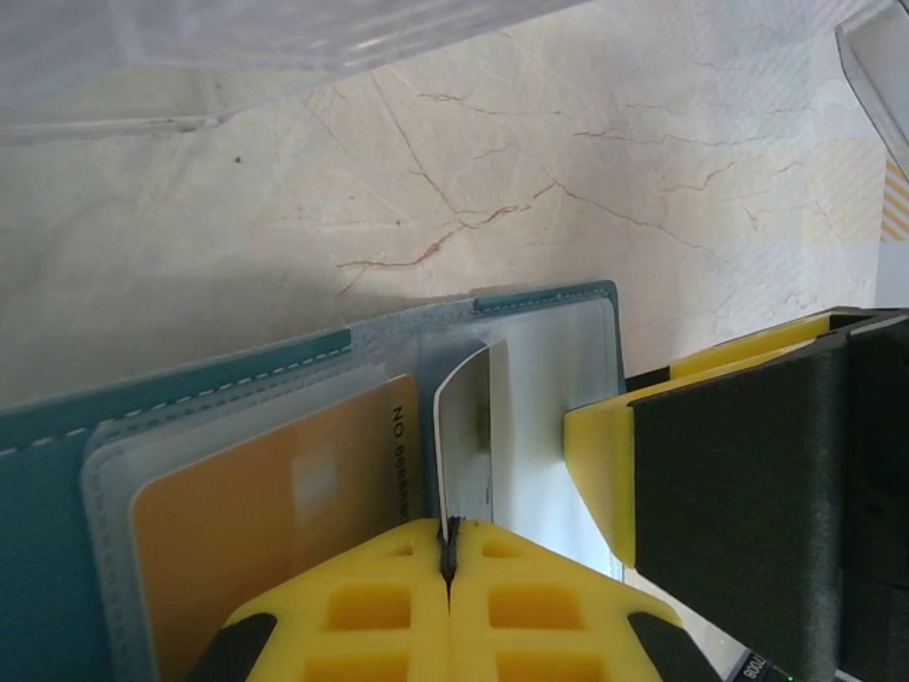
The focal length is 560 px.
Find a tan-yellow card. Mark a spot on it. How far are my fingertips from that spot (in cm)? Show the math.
Where the fingertips would meet: at (451, 554), depth: about 9.3 cm
Tan-yellow card: at (232, 524), depth: about 8.1 cm
Ahead = object depth - fingertip depth = 8.1 - 9.3 = -1.2 cm
Right of the fingertips: about -3.2 cm
Down from the fingertips: about -0.9 cm
Total distance = sqrt(ahead^2 + right^2 + down^2) = sqrt((-1.2)^2 + (-3.2)^2 + (-0.9)^2) = 3.5 cm
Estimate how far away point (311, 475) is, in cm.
9.1
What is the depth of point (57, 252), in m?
0.074
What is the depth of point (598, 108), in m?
0.154
